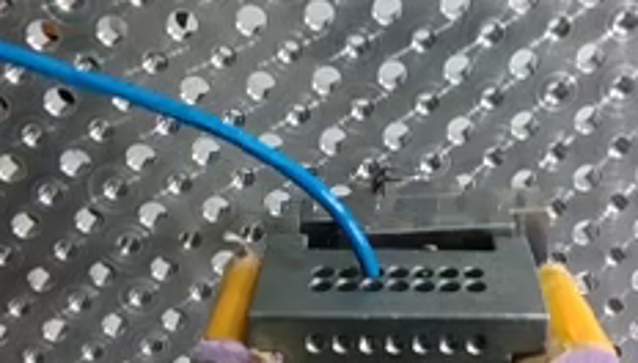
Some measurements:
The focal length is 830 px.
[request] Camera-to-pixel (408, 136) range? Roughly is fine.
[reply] 26 cm
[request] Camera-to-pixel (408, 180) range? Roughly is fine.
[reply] 26 cm
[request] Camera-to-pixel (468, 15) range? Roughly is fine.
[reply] 24 cm
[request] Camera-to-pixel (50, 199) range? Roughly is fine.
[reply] 27 cm
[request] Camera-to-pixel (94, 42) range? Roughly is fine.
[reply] 25 cm
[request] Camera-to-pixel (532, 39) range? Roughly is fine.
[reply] 24 cm
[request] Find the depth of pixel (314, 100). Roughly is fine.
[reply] 25 cm
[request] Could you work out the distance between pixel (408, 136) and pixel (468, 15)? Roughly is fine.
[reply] 4 cm
